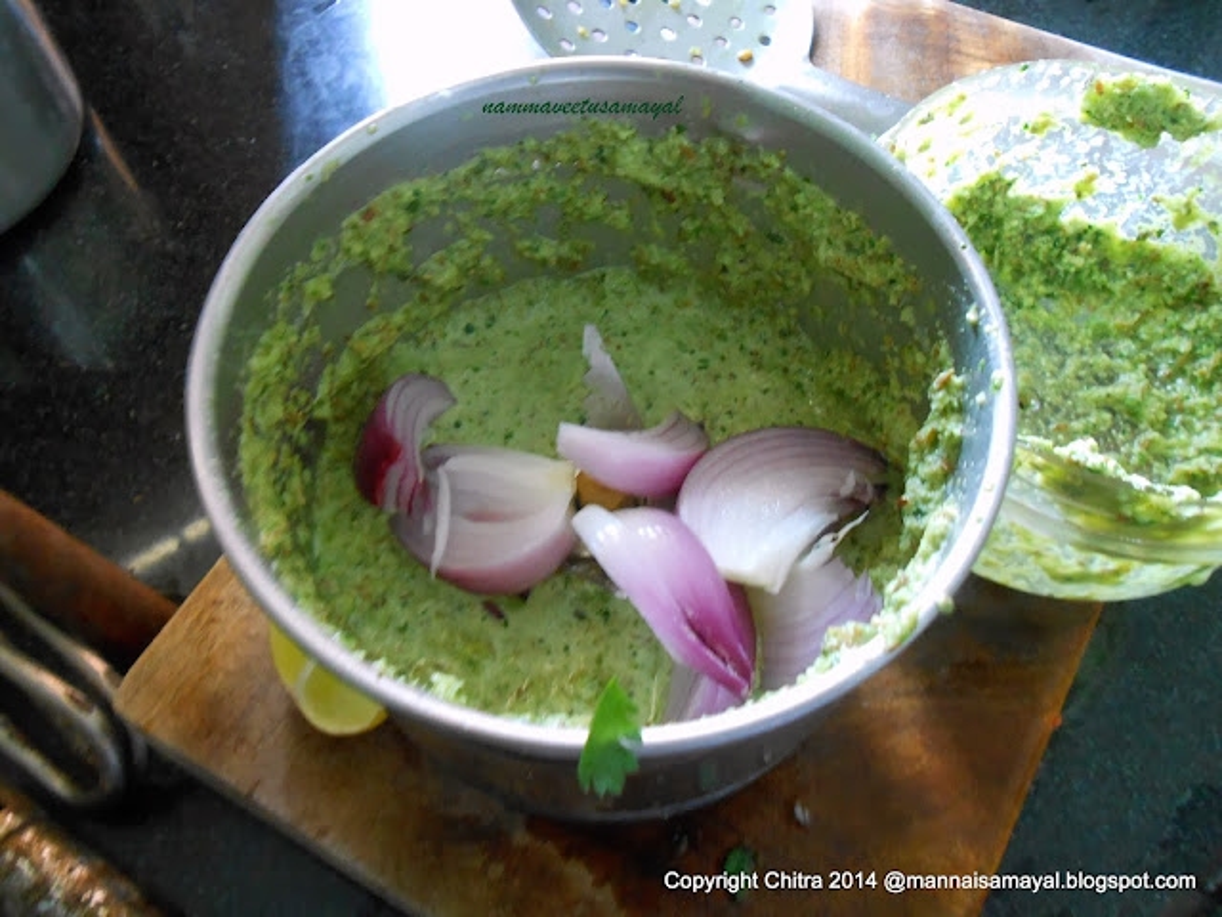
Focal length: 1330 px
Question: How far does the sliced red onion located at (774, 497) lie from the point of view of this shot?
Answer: 286 mm

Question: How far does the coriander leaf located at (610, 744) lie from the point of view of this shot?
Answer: 212 mm

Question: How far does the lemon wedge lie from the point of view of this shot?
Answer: 271 mm

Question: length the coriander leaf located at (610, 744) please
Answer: 18 mm

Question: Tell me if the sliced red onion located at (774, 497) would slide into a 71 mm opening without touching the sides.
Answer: yes

